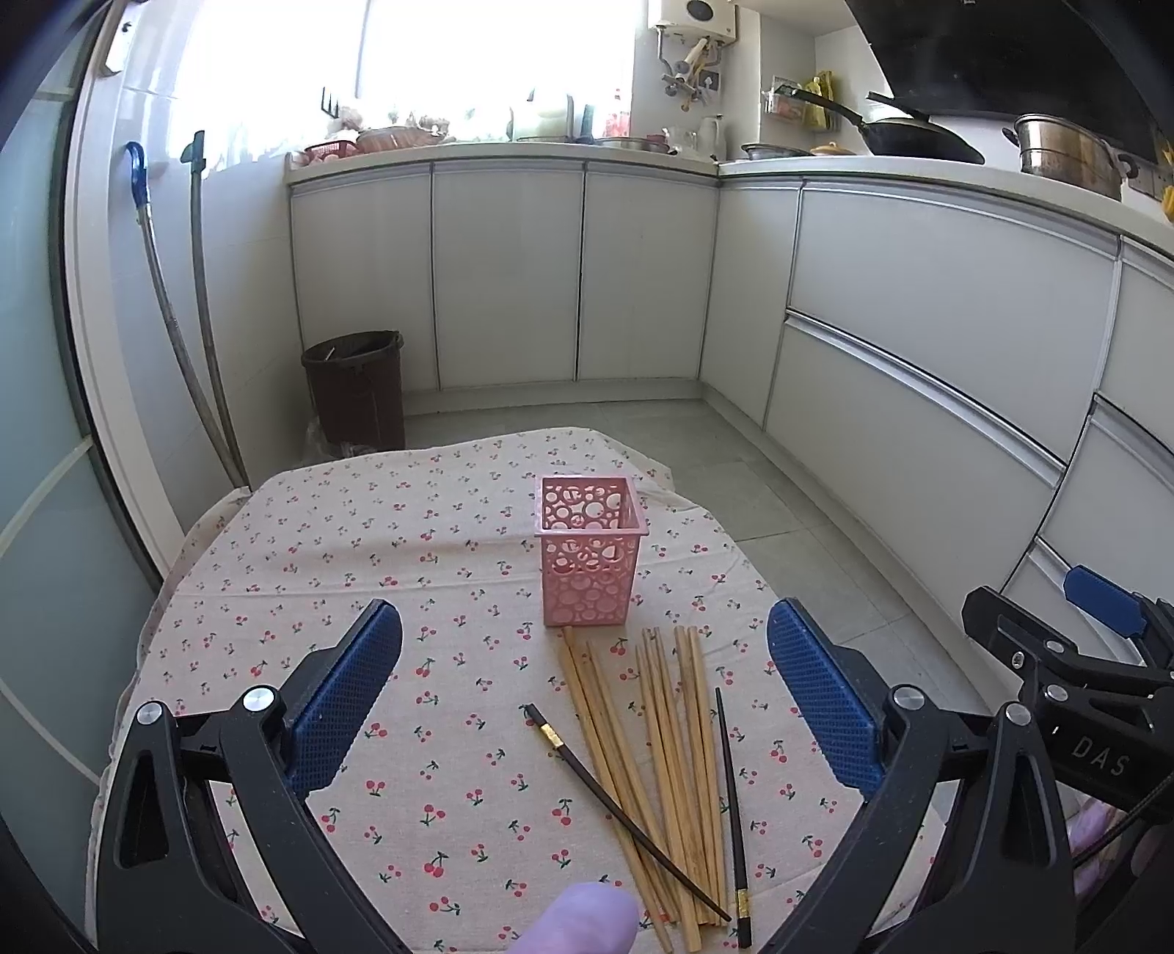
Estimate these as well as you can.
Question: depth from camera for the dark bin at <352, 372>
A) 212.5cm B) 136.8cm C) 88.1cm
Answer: C)

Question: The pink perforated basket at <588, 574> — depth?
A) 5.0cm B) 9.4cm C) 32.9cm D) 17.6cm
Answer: C)

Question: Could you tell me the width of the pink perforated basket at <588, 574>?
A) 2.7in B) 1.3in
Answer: A)

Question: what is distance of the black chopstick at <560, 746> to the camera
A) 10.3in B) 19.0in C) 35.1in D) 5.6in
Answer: A)

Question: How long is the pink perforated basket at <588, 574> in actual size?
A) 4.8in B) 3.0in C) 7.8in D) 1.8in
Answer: A)

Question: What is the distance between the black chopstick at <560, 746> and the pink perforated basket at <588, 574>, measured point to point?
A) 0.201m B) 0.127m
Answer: B)

